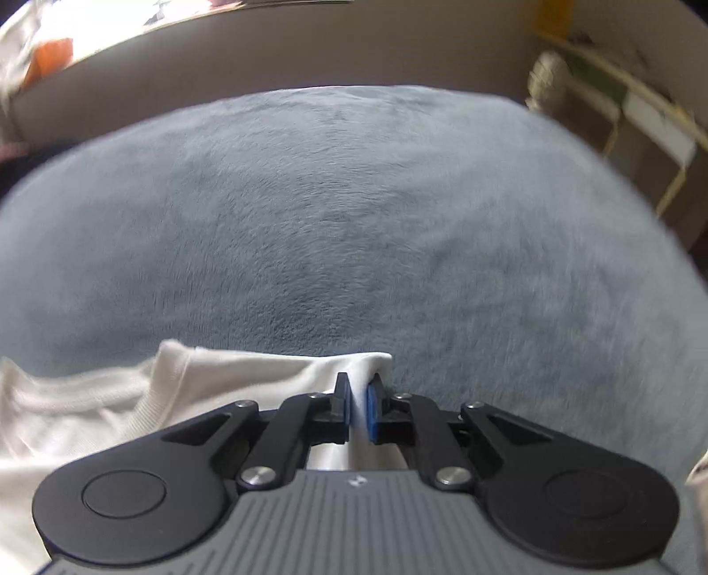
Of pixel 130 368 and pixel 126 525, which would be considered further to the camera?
pixel 130 368

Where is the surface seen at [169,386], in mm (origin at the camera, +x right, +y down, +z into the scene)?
(-93, 41, 142)

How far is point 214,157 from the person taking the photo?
30.1 cm

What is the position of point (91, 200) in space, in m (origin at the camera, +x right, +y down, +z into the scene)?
(-0.292, -0.114, 0.264)

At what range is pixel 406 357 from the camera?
0.188 metres

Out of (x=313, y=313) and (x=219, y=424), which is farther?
(x=313, y=313)

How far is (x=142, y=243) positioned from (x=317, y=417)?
0.751 ft

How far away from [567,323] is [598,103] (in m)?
1.054

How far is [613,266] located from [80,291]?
48.1cm

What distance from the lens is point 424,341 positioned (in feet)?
0.637

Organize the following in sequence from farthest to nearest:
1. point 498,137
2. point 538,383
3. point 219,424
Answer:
point 498,137
point 538,383
point 219,424

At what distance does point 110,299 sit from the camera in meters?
0.195

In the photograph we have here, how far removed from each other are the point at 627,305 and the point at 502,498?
0.924ft

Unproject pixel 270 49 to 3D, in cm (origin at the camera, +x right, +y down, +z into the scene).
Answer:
(-28.3, -84.4, 83.2)

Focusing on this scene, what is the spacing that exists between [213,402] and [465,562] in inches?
5.40

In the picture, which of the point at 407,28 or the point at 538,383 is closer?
the point at 538,383

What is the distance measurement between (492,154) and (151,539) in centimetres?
42.0

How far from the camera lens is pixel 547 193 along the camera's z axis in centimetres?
30.6

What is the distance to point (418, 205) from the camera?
26.6 cm

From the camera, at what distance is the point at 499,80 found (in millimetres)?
999

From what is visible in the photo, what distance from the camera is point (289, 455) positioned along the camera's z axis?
69 millimetres

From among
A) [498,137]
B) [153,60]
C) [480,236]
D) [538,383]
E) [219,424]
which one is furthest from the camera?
[153,60]

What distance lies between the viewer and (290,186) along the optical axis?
27.2 centimetres
